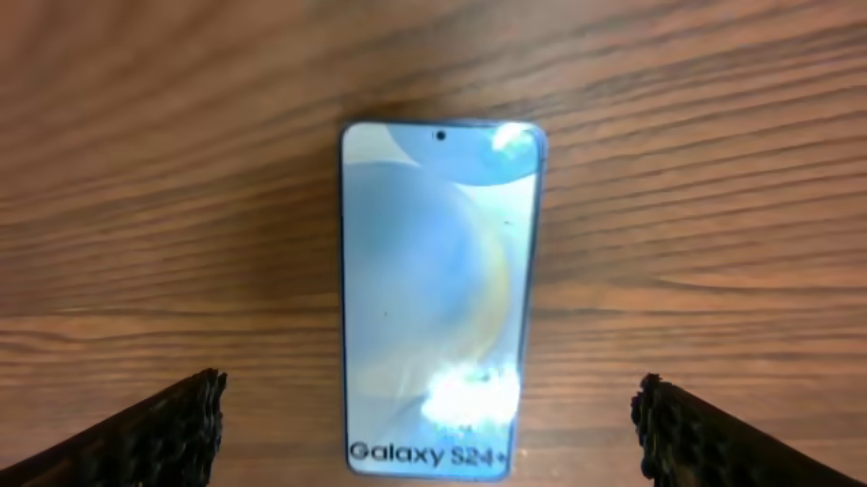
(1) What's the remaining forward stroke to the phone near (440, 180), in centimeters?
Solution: 8.6 centimetres
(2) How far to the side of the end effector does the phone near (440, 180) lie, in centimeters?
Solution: right 0.3 centimetres
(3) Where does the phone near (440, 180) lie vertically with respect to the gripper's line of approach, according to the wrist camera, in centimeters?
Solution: up 2.2 centimetres
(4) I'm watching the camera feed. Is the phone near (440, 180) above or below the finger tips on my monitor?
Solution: above
